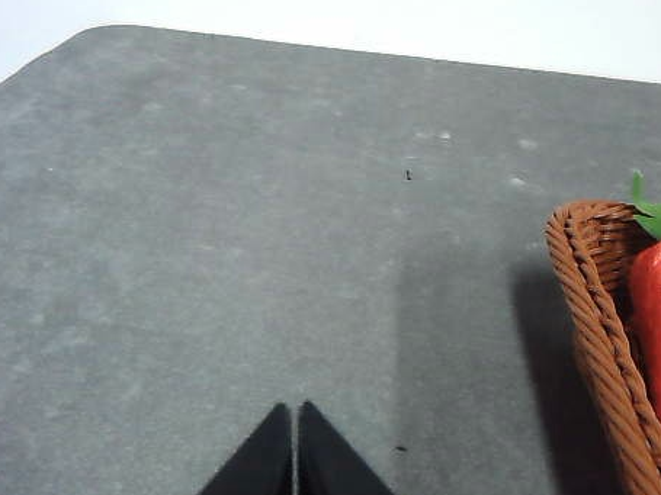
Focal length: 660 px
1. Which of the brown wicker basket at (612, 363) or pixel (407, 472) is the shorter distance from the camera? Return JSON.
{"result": "brown wicker basket at (612, 363)"}
